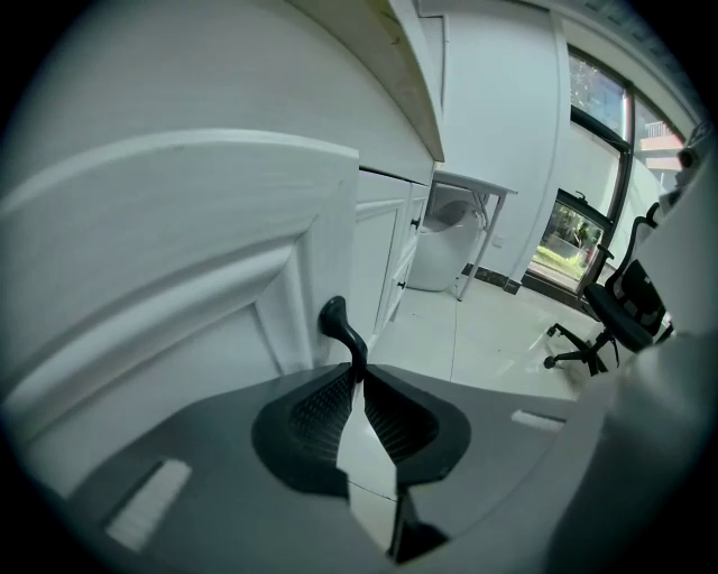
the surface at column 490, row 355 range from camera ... 29 inches
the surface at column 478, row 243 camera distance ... 41 inches
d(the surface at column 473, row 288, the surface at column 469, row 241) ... 20 inches
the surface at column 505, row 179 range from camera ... 37 inches
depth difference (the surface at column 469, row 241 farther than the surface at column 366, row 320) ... 22 inches
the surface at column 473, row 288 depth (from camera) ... 49 inches
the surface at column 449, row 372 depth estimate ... 26 inches
